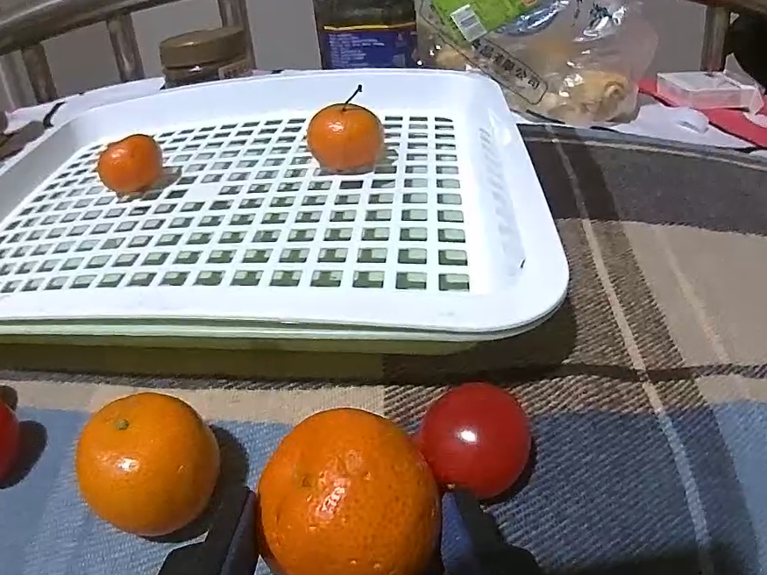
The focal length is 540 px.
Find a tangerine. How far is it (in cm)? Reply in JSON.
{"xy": [350, 503], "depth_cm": 10.5}
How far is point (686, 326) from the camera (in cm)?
18.0
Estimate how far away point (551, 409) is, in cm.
16.1
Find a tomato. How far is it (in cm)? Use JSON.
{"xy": [477, 443], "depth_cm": 13.0}
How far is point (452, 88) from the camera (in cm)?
31.1
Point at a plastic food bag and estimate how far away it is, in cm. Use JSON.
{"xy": [525, 4], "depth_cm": 29.4}
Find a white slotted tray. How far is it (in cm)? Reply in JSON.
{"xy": [437, 245], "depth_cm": 21.1}
